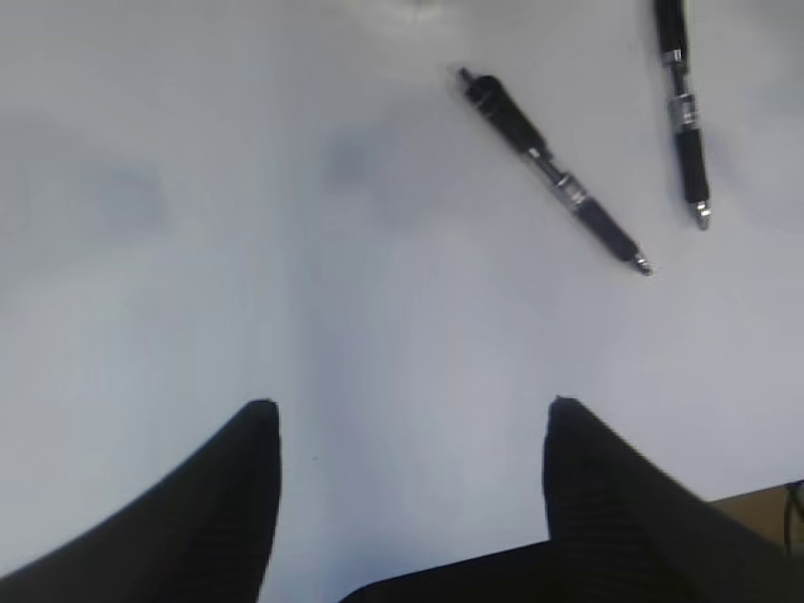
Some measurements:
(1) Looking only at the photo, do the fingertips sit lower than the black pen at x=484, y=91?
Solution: Yes.
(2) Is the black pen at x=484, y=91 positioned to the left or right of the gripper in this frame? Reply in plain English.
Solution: Horizontally, the black pen at x=484, y=91 is offset from the gripper to the right.
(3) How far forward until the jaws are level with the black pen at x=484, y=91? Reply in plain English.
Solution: In the pointing direction, the distance still to close between the jaws and the black pen at x=484, y=91 is 8.3 in.
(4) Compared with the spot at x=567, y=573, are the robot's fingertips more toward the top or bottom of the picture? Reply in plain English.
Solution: The robot's fingertips are closer to the top edge than the spot at x=567, y=573.
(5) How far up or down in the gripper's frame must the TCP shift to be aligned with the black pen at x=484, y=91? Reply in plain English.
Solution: The TCP, moving up or down in the tool frame to center on the black pen at x=484, y=91, needs to go 2.0 in up.
